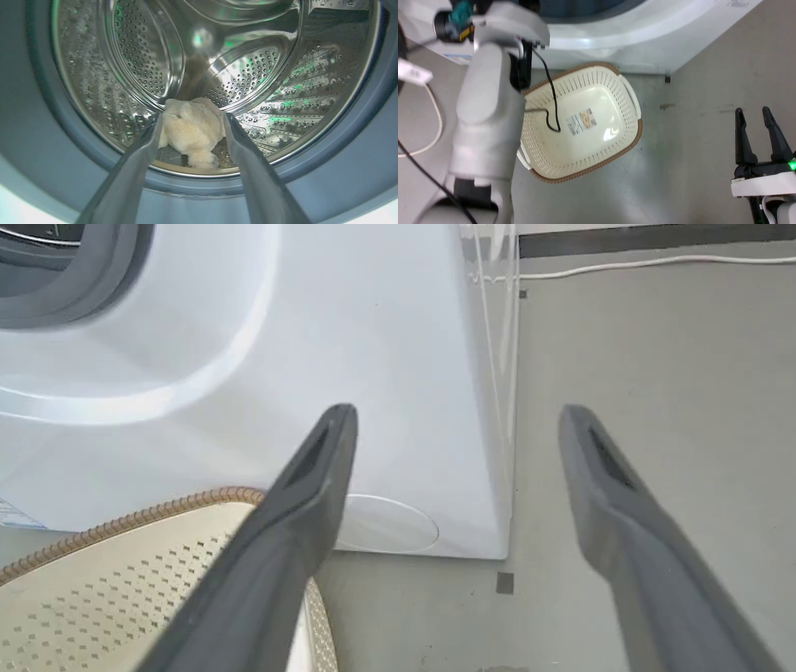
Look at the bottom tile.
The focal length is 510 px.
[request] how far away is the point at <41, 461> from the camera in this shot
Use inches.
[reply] About 18.6 in
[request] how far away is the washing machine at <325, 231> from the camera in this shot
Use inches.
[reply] About 8.6 in
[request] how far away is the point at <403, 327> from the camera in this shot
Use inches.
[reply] About 10.1 in
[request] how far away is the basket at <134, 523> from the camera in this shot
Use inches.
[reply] About 17.4 in
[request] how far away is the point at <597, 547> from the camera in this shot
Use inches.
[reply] About 3.4 in
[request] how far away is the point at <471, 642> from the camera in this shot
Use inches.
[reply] About 18.6 in
